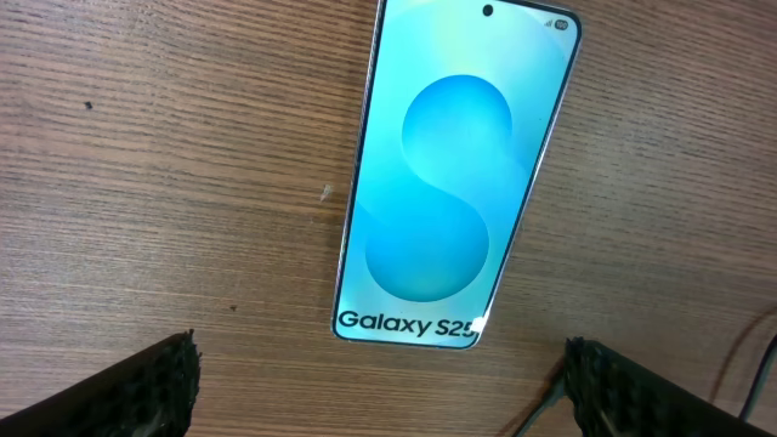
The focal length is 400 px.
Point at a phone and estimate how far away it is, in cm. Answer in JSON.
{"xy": [474, 56], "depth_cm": 13.3}
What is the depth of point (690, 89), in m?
0.156
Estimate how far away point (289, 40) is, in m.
0.133
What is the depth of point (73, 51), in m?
0.127
